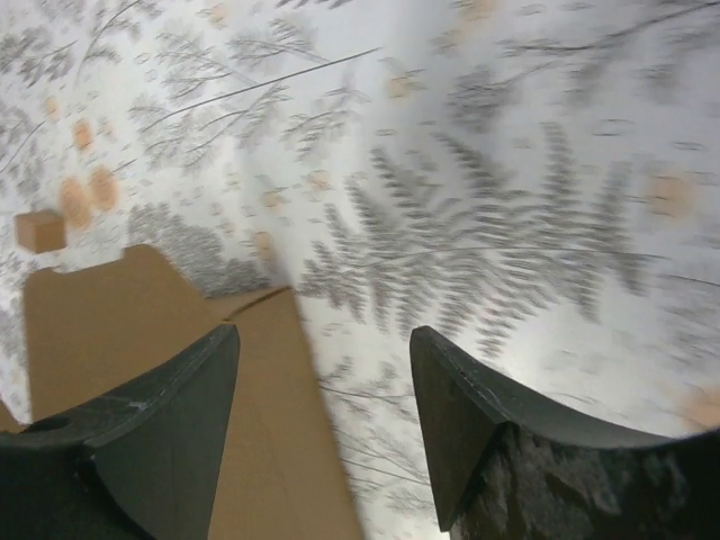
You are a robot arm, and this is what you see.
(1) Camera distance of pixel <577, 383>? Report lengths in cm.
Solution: Looks like 20.4 cm.
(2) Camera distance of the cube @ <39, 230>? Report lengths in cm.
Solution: Looks like 33.8 cm.
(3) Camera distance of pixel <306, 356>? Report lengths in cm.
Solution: Looks like 26.5 cm.
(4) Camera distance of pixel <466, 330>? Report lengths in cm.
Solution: Looks like 22.1 cm.
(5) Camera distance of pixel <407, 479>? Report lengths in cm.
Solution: Looks like 25.9 cm.
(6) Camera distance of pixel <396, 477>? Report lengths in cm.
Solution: Looks like 26.2 cm.
